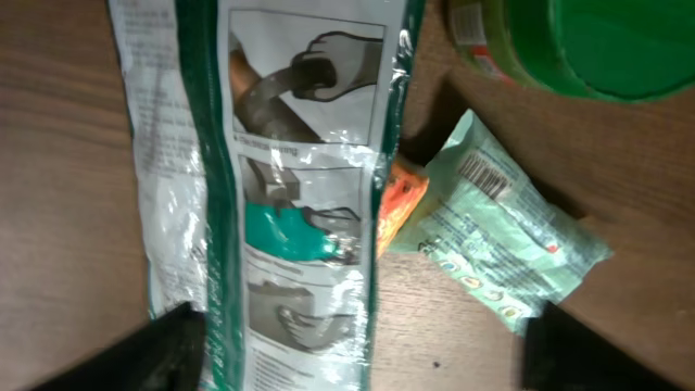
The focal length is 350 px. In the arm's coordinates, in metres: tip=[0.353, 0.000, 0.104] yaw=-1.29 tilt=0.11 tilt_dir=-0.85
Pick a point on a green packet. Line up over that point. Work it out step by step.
Green packet: pixel (507, 244)
Where the gripper would land: (325, 183)
Gap right in the image ~ 0.091 m
Gap up in the image ~ -0.022 m
Image right, in the arm's axes = (cos(yaw), sin(yaw)) = (cos(-1.29), sin(-1.29)) = (0.277, -0.961)
Image up, in the arm's axes = (-sin(yaw), cos(yaw)) = (0.961, 0.277)
Move = gap right * image right + gap up * image up = 0.091 * (0.277, -0.961) + (-0.022) * (0.961, 0.277) = (0.004, -0.094) m
Goal = tip + move = (0.353, 0.000) + (0.004, -0.094) = (0.357, -0.094) m
Length of the move = sqrt(0.004**2 + (-0.094)**2) = 0.094 m
Lined up before the move (within 0.02 m)? 0.094 >= 0.02, so no
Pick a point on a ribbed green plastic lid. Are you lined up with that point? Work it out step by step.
Ribbed green plastic lid: pixel (606, 49)
Where the gripper would land: (325, 183)
Gap right in the image ~ 0.076 m
Gap up in the image ~ 0.070 m
Image right, in the arm's axes = (cos(yaw), sin(yaw)) = (cos(-1.29), sin(-1.29)) = (0.277, -0.961)
Image up, in the arm's axes = (-sin(yaw), cos(yaw)) = (0.961, 0.277)
Move = gap right * image right + gap up * image up = 0.076 * (0.277, -0.961) + 0.070 * (0.961, 0.277) = (0.088, -0.054) m
Goal = tip + move = (0.353, 0.000) + (0.088, -0.054) = (0.441, -0.054) m
Length of the move = sqrt(0.088**2 + (-0.054)**2) = 0.103 m
Lined up (within 0.02 m)? 0.103 >= 0.02, so no
